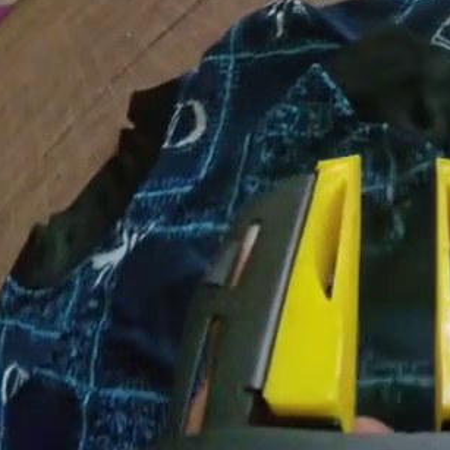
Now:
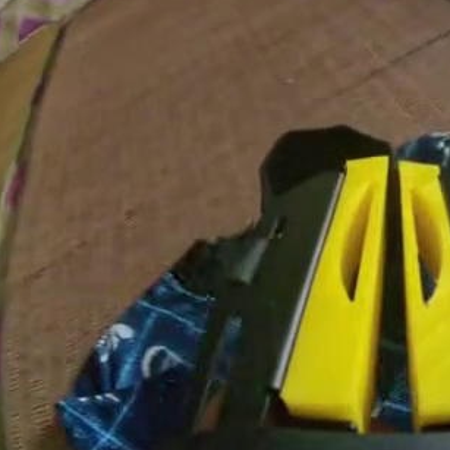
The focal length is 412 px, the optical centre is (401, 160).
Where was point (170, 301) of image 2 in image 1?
[14, 307]
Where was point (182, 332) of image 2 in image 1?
[27, 340]
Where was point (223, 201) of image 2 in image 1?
[63, 177]
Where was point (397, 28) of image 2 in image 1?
out of view
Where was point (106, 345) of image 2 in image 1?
out of view
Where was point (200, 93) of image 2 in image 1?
[49, 83]
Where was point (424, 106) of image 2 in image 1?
out of view
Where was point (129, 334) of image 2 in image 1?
out of view
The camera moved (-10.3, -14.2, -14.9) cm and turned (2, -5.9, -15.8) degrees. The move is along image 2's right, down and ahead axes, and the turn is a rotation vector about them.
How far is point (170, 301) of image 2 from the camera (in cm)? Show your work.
Same point in image 1: (14, 307)
Lens distortion: too large to triangulate
Estimated depth ≈ 50.9 cm
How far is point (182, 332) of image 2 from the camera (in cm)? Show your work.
Same point in image 1: (27, 340)
Lens distortion: too large to triangulate
Estimated depth ≈ 47.9 cm
